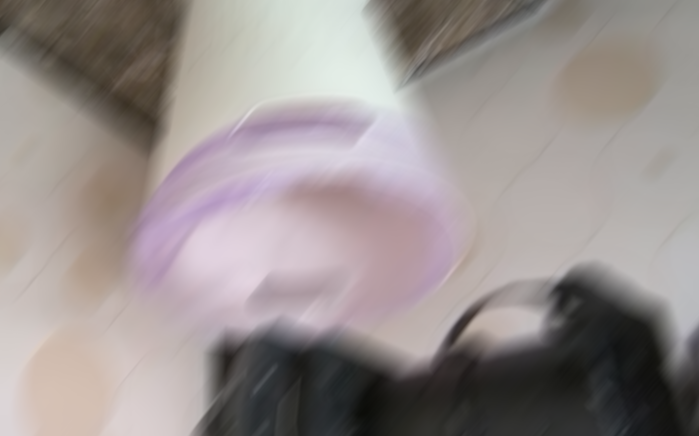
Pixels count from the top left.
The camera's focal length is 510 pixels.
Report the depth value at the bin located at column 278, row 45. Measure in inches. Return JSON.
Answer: {"answer_in": 15.1}
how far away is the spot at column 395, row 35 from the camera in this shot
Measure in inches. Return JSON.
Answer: {"answer_in": 24.4}
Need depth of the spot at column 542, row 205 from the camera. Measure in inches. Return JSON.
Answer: {"answer_in": 23.7}
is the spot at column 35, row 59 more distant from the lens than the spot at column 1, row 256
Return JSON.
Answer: {"answer": true}
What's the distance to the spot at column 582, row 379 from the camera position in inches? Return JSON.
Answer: {"answer_in": 6.7}
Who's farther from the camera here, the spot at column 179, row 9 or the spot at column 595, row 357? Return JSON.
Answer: {"answer": "spot at column 179, row 9"}
